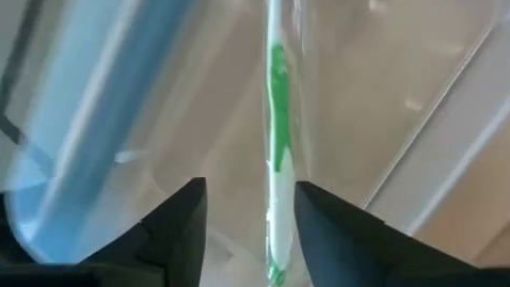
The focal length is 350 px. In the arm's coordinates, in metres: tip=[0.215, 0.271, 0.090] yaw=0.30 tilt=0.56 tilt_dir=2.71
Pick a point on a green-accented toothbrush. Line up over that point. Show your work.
Green-accented toothbrush: pixel (279, 121)
Spot straight below the gripper: (303, 171)
Error right in the image ≈ -0.012 m
Error up in the image ≈ 0.027 m
Image right, in the arm's axes = (cos(yaw), sin(yaw)) = (cos(0.30), sin(0.30)) = (0.955, 0.296)
Image up, in the arm's axes = (-sin(yaw), cos(yaw)) = (-0.296, 0.955)
Move = error right * image right + error up * image up = -0.012 * (0.955, 0.296) + 0.027 * (-0.296, 0.955) = (-0.019, 0.022) m
Target = tip + move = (0.215, 0.271) + (-0.019, 0.022) = (0.196, 0.293) m
Length of the move = sqrt((-0.019)^2 + 0.022^2) = 0.029 m
Already lined up (within 0.02 m)? 0.029 >= 0.02, so no
